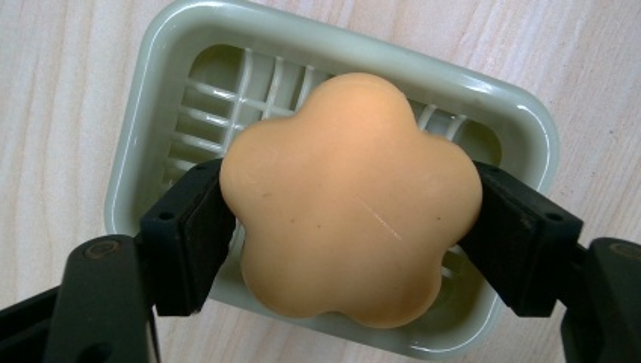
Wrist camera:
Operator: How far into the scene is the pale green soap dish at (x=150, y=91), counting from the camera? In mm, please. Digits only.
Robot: 97
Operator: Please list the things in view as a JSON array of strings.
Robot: ["orange flower-shaped soap", "pale green soap dish", "black gripper fingers", "light wood-grain surface"]
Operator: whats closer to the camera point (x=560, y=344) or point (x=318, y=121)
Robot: point (x=318, y=121)
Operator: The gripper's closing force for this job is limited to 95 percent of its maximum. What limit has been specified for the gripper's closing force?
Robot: The closing force is limited to 95 percent of its maximum.
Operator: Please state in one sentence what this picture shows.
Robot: The picture shows a black gripper with its fingers on either side of an orange flower-shaped object, over a pale green dish on a light wood-grain surface.
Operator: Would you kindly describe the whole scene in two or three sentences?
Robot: A pale green dish with a slatted base rests on a light wood-grain surface. An orange, flower-shaped object resembling a bar of soap is positioned over the dish, between the two black fingers of a gripper.
